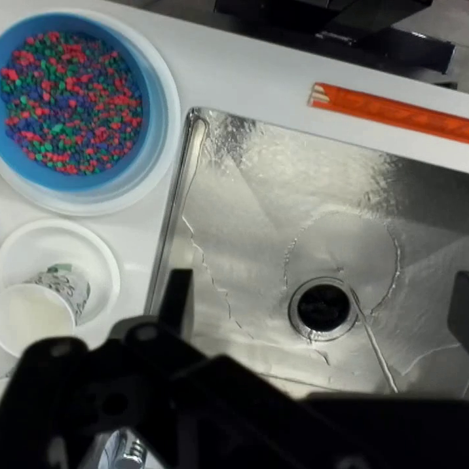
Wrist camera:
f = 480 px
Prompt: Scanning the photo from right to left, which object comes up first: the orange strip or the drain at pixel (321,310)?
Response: The orange strip.

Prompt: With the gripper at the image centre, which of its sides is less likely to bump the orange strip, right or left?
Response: Left.

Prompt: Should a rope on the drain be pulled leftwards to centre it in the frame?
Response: Yes.

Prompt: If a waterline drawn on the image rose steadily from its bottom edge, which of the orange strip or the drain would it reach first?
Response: The drain.

